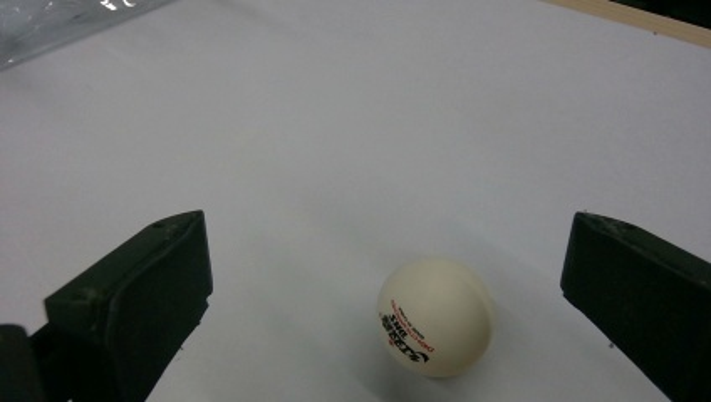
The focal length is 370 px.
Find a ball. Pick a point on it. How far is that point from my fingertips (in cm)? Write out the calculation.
Where the fingertips would meet: at (383, 221), depth ≈ 11.2 cm
Ball: at (435, 317), depth ≈ 10.7 cm
Forward = object depth - fingertip depth = 10.7 - 11.2 = -0.5 cm
Right of the fingertips ≈ 1.5 cm
Down from the fingertips ≈ 2.8 cm
Straight-line distance = √(forward² + right² + down²) = √((-0.5)² + 1.5² + 2.8²) = 3.2 cm
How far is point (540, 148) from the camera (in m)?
0.202
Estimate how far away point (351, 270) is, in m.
0.159
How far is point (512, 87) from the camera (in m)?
0.234
